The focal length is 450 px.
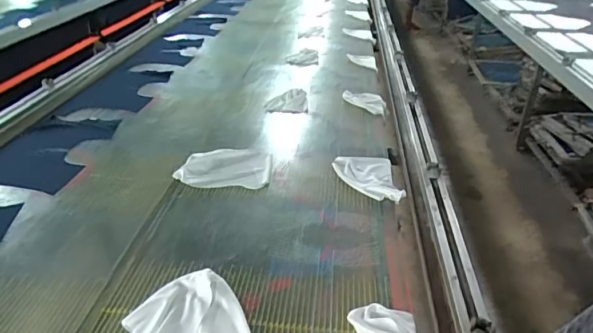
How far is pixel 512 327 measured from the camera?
1.715 meters

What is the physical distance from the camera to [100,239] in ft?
3.119

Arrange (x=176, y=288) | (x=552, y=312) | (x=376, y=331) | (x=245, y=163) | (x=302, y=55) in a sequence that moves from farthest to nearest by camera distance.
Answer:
(x=302, y=55) → (x=552, y=312) → (x=245, y=163) → (x=176, y=288) → (x=376, y=331)

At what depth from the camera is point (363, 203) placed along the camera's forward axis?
1.091 meters

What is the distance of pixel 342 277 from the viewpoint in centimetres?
83.8

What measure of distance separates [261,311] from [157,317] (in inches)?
6.89

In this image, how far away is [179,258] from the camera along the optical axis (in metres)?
0.875

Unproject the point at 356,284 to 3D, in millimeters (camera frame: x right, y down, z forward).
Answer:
(108, 212, 806)

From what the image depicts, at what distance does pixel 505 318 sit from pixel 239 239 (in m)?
1.334

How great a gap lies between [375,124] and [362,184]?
1.420 ft

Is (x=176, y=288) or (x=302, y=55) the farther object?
(x=302, y=55)

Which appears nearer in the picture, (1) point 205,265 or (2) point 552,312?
(1) point 205,265

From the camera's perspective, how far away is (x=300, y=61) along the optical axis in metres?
2.017

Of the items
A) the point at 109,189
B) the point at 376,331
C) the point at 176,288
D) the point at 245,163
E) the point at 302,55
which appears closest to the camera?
the point at 376,331

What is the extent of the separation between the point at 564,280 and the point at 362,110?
1227mm

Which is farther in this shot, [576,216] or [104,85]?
[576,216]

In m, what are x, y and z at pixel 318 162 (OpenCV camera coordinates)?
(0.060, -0.012, 1.236)

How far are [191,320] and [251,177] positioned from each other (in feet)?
1.547

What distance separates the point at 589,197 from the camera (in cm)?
225.1

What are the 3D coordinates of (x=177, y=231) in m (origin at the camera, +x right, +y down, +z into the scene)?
(-0.239, 0.131, 0.911)

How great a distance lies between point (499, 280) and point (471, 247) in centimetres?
24.1

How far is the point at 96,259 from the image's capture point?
0.937m

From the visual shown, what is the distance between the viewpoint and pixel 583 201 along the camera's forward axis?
2242 mm
